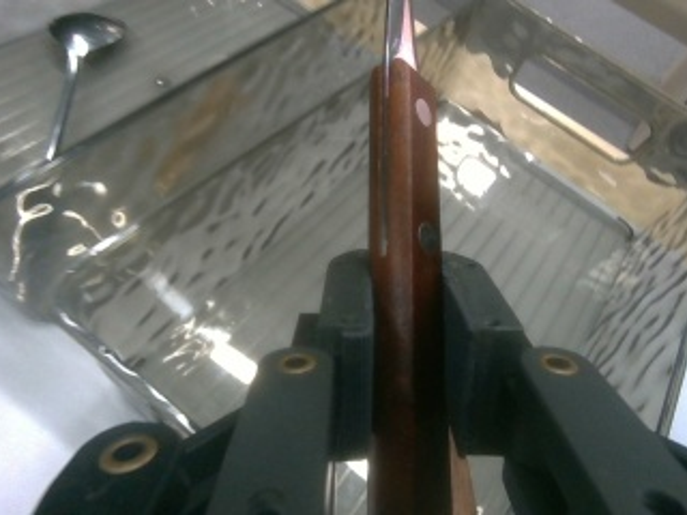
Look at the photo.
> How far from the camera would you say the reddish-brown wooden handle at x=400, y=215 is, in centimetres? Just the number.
7.7
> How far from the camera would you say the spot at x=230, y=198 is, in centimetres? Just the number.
23.1
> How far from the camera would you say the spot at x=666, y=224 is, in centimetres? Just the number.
24.4
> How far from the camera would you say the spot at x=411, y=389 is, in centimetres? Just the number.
7.2
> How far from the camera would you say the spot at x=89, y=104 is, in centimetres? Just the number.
24.5
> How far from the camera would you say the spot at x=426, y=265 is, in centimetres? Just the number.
7.8
